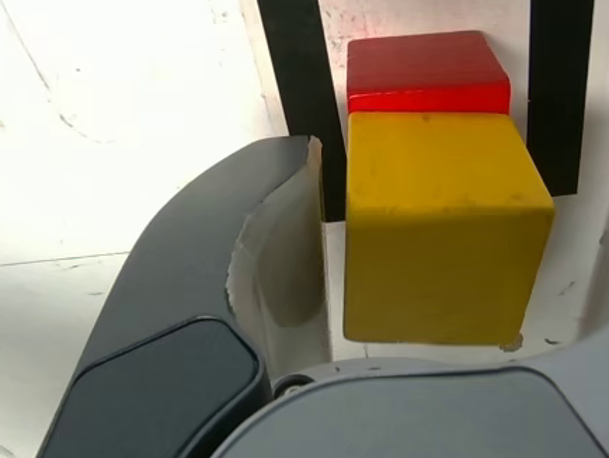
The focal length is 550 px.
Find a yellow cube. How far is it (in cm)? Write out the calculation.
Position in the image: (451, 212)
Endpoints: (347, 226), (549, 230)
Size in the image = √((549 - 347)² + (230 - 226)²) = 202 px
True size ≈ 3.9 cm
Depth = focal length · true size / size in the image = 550 · 3.9 / 202 = 10.6 cm
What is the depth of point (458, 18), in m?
0.16
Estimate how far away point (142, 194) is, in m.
0.21
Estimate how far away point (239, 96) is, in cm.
18.2
